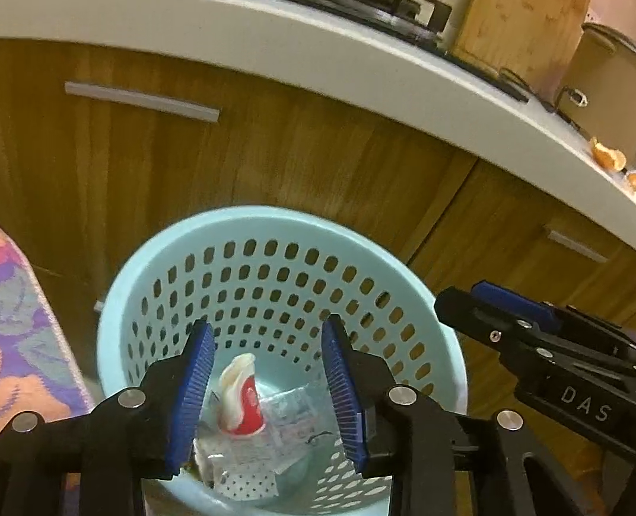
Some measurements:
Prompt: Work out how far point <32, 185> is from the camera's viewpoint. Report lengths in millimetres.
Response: About 320 mm.

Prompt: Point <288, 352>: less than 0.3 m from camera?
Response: No

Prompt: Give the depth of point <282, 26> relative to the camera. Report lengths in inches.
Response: Around 8.4 in.

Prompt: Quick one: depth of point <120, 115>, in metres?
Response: I'd estimate 0.271 m.

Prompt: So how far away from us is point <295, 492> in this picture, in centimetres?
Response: 36.0 cm.

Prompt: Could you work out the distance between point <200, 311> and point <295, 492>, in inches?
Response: That's roughly 9.4 in.

